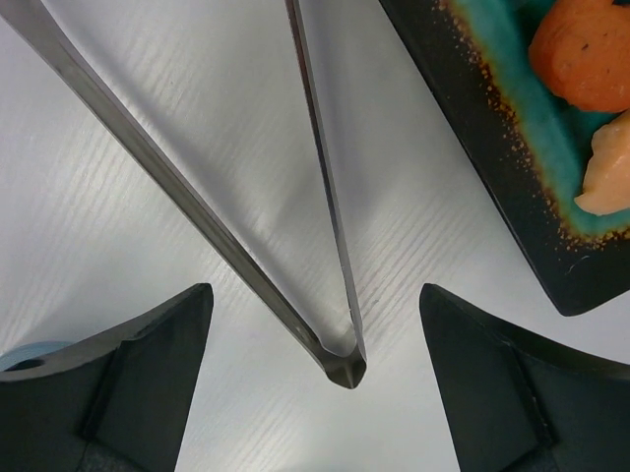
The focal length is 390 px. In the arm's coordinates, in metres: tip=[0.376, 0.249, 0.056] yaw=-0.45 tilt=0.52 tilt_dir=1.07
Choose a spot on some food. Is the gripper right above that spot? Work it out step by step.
Food: at (606, 181)
Where the gripper would land: (312, 248)
Offset right in the picture ≈ 0.126 m
Offset up in the picture ≈ 0.036 m
Picture right, in the arm's axes = (cos(yaw), sin(yaw)) = (cos(-0.45), sin(-0.45)) = (0.900, -0.435)
Picture up, in the arm's axes = (-sin(yaw), cos(yaw)) = (0.435, 0.900)
Move = offset right × picture right + offset up × picture up = 0.126 × (0.900, -0.435) + 0.036 × (0.435, 0.900) = (0.129, -0.022) m
Target = tip + move = (0.376, 0.249) + (0.129, -0.022) = (0.505, 0.227) m
Length of the move = √(0.129² + (-0.022)²) = 0.131 m
Lined up (within 0.02 m)? 0.131 ≥ 0.02, so no
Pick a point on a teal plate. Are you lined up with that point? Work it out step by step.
Teal plate: at (526, 140)
Where the gripper would land: (312, 248)
Offset right in the picture ≈ 0.089 m
Offset up in the picture ≈ 0.053 m
Picture right, in the arm's axes = (cos(yaw), sin(yaw)) = (cos(-0.45), sin(-0.45)) = (0.900, -0.435)
Picture up, in the arm's axes = (-sin(yaw), cos(yaw)) = (0.435, 0.900)
Move = offset right × picture right + offset up × picture up = 0.089 × (0.900, -0.435) + 0.053 × (0.435, 0.900) = (0.103, 0.009) m
Target = tip + move = (0.376, 0.249) + (0.103, 0.009) = (0.479, 0.258) m
Length of the move = √(0.103² + 0.009²) = 0.103 m
Lined up (within 0.02 m)? 0.103 ≥ 0.02, so no
